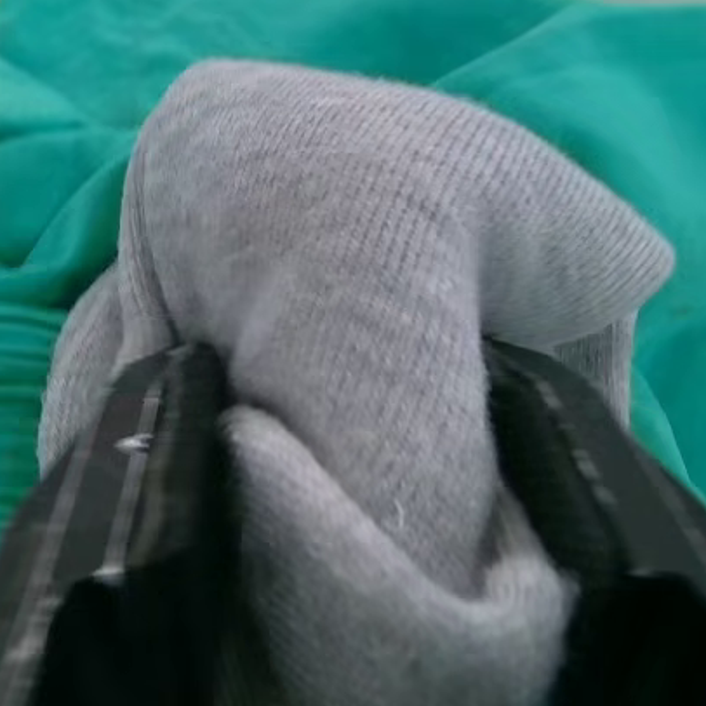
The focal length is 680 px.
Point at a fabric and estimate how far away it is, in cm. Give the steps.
Pixel: (336, 230)
Edge pixels: (268, 643), (426, 90)
Size in the image = √((426 − 268)² + (643 − 90)²) = 575 px
Real size ≈ 6.2 cm
Depth = focal length × real size / size in the image = 680 × 6.2 / 575 = 7.3 cm
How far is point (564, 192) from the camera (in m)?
0.079
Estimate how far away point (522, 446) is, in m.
0.068
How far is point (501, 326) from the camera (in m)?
0.083
